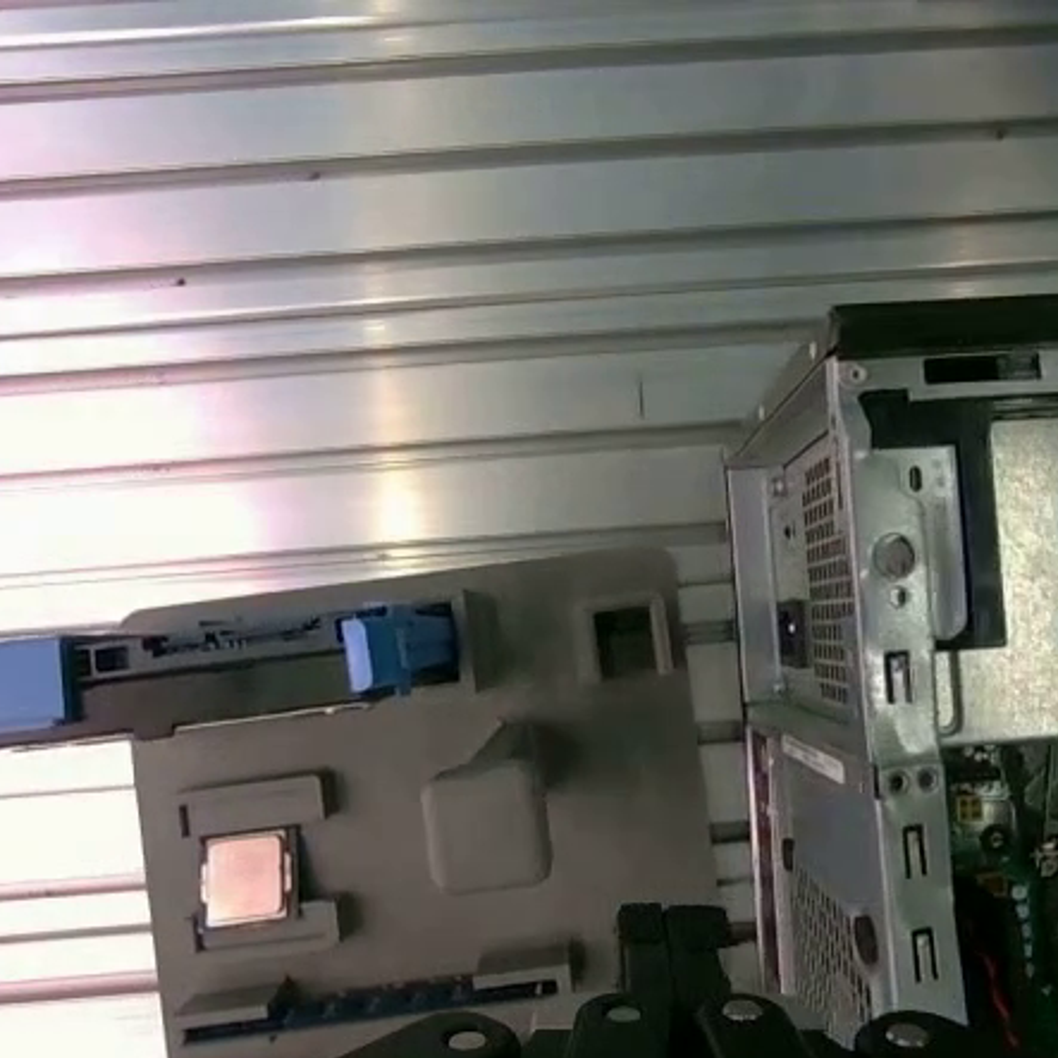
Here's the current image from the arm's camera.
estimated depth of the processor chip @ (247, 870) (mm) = 355
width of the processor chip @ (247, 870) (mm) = 34
